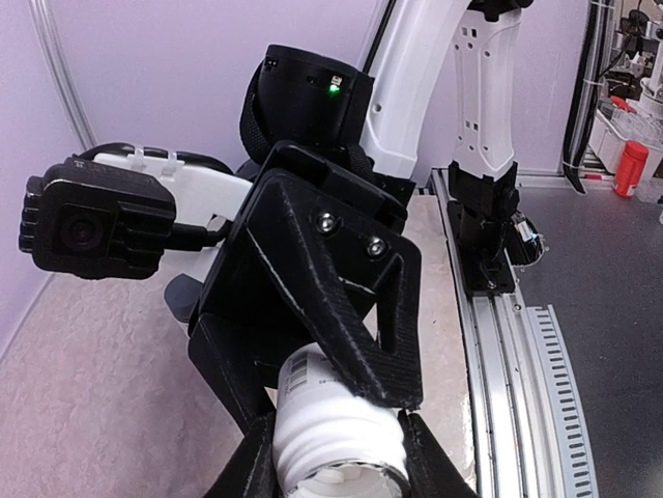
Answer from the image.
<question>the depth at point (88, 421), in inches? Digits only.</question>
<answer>13.9</answer>
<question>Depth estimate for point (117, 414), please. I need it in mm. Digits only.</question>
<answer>362</answer>
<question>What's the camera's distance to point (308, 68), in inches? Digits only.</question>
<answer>6.9</answer>
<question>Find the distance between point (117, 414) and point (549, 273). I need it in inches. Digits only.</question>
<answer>23.7</answer>
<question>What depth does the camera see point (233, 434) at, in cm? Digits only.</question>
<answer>34.6</answer>
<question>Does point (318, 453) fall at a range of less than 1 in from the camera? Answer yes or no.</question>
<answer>No.</answer>
